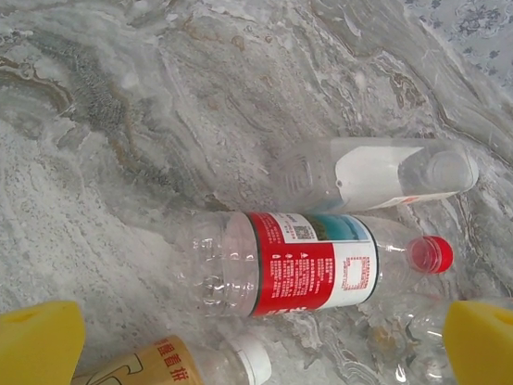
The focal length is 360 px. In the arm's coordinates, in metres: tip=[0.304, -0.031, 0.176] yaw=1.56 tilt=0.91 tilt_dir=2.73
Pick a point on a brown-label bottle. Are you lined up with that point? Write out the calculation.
Brown-label bottle: at (165, 379)
Going straight down, the gripper lands at: (146, 324)
Offset right in the picture: about 0.001 m
Offset up in the picture: about -0.025 m
Picture right, in the arm's axes = (cos(yaw), sin(yaw)) = (cos(1.56), sin(1.56)) = (0.011, 1.000)
Picture up, in the arm's axes = (-sin(yaw), cos(yaw)) = (-1.000, 0.011)
Move = offset right * picture right + offset up * picture up = 0.001 * (0.011, 1.000) + (-0.025) * (-1.000, 0.011) = (0.025, 0.001) m
New position = tip + move = (0.304, -0.031) + (0.025, 0.001) = (0.329, -0.030) m
Distance to move = sqrt(0.025^2 + 0.001^2) = 0.025 m
Lined up (within 0.02 m)? 0.025 >= 0.02, so no
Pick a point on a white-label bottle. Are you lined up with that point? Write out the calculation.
White-label bottle: at (378, 176)
Going straight down, the gripper lands at: (146, 324)
Offset right in the picture: about 0.151 m
Offset up in the picture: about 0.107 m
Picture right, in the arm's axes = (cos(yaw), sin(yaw)) = (cos(1.56), sin(1.56)) = (0.011, 1.000)
Picture up, in the arm's axes = (-sin(yaw), cos(yaw)) = (-1.000, 0.011)
Move = offset right * picture right + offset up * picture up = 0.151 * (0.011, 1.000) + 0.107 * (-1.000, 0.011) = (-0.105, 0.152) m
New position = tip + move = (0.304, -0.031) + (-0.105, 0.152) = (0.199, 0.121) m
Distance to move = sqrt((-0.105)^2 + 0.152^2) = 0.185 m
Lined up (within 0.02 m)? 0.185 >= 0.02, so no
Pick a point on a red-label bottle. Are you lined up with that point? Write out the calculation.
Red-label bottle: at (313, 263)
Going straight down, the gripper lands at: (146, 324)
Offset right in the picture: about 0.086 m
Offset up in the picture: about 0.036 m
Picture right, in the arm's axes = (cos(yaw), sin(yaw)) = (cos(1.56), sin(1.56)) = (0.011, 1.000)
Picture up, in the arm's axes = (-sin(yaw), cos(yaw)) = (-1.000, 0.011)
Move = offset right * picture right + offset up * picture up = 0.086 * (0.011, 1.000) + 0.036 * (-1.000, 0.011) = (-0.035, 0.086) m
New position = tip + move = (0.304, -0.031) + (-0.035, 0.086) = (0.269, 0.055) m
Distance to move = sqrt((-0.035)^2 + 0.086^2) = 0.093 m
Lined up (within 0.02 m)? 0.093 >= 0.02, so no
